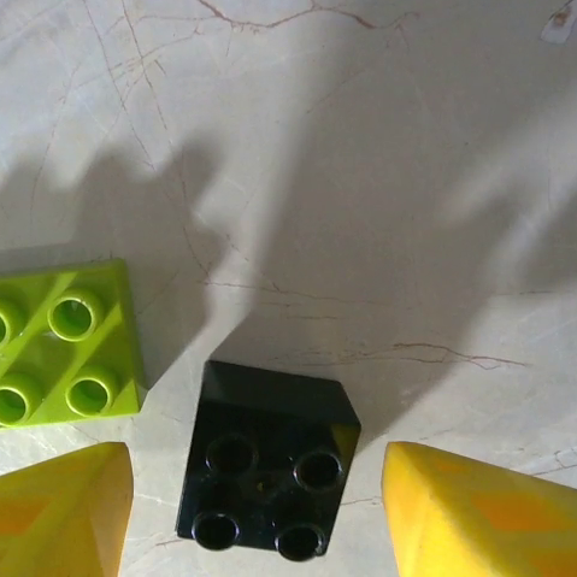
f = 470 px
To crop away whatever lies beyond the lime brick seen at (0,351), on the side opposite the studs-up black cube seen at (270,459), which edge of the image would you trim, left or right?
left
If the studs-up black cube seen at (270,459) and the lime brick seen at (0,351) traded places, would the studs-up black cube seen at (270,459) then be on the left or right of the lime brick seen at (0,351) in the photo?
left
